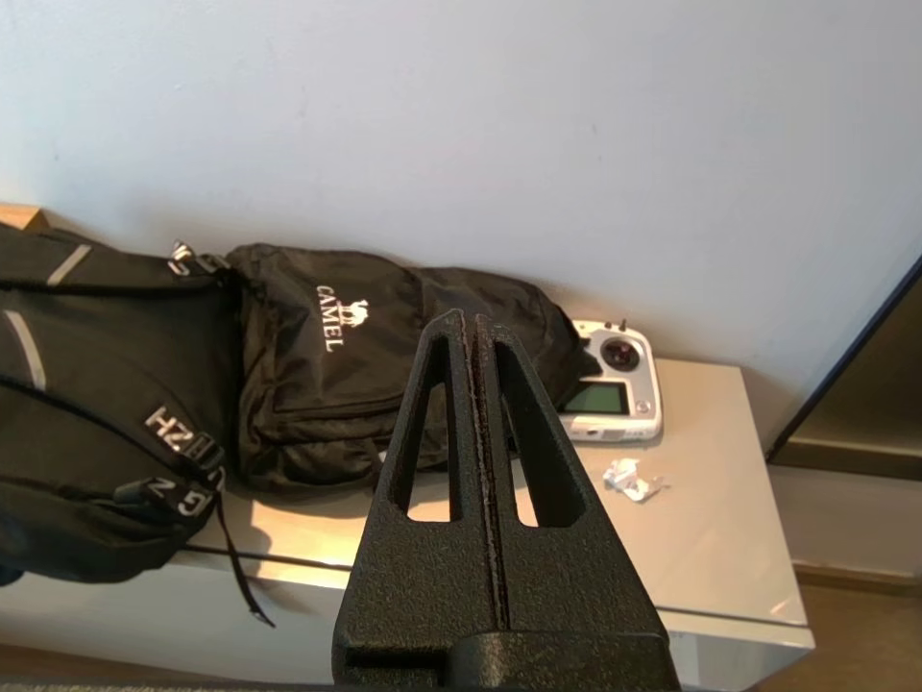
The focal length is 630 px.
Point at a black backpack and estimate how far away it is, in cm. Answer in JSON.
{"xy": [21, 358], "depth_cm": 48.2}
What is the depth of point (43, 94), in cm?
63.8
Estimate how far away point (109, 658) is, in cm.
99.7
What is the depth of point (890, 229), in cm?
64.1
